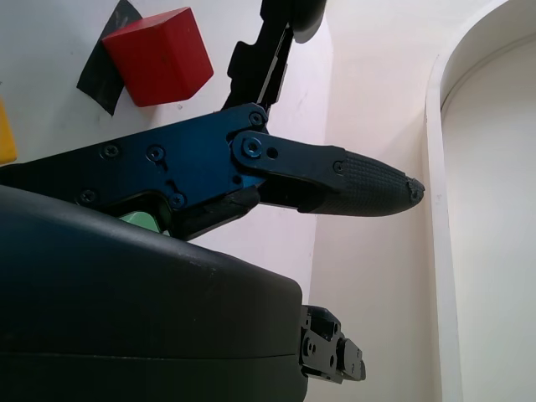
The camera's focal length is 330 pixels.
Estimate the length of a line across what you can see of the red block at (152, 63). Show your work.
Actual size ~ 6.3 cm
Edges: (121, 75), (204, 44)
Size in pixels = sqrt((204 - 121)**2 + (75 - 44)**2) = 89 px
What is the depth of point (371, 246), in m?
0.65
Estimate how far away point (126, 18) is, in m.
0.23
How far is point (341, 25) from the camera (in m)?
0.97
